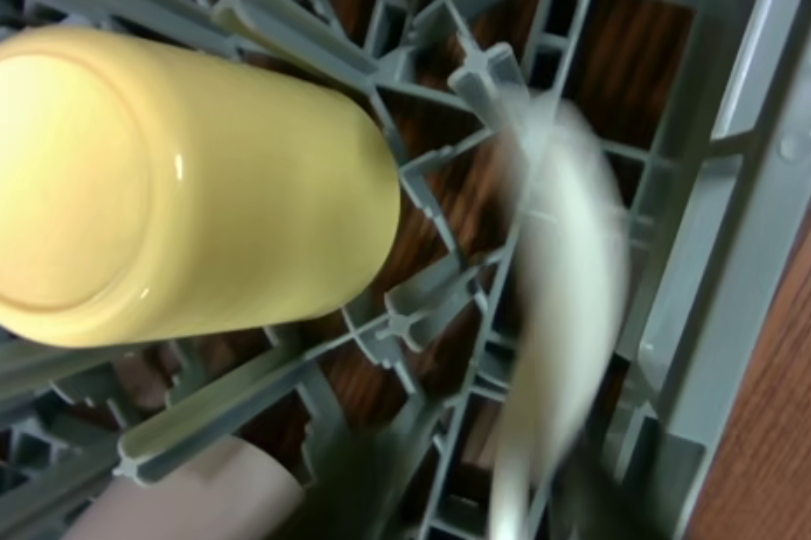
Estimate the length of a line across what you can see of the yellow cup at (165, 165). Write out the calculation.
Physical size ~ 5.4 cm
Edges: (133, 340), (187, 51)
Apparent size = sqrt((187 - 133)**2 + (340 - 51)**2) = 294 px
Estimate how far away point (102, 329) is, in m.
0.10
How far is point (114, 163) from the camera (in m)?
0.09
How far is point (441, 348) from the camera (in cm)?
20.5
